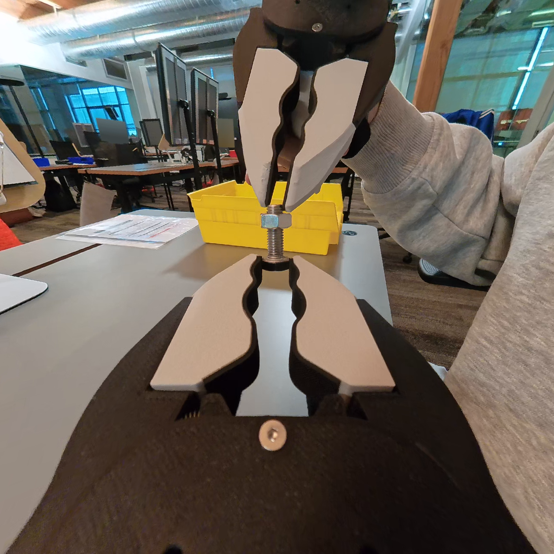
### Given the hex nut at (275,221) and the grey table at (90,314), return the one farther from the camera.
grey table

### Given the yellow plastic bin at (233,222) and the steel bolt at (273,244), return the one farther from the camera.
yellow plastic bin

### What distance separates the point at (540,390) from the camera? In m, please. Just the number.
0.133

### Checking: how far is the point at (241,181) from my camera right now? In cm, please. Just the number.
359.2

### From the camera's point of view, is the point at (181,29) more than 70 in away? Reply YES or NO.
YES

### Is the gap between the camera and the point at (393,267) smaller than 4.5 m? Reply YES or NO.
YES

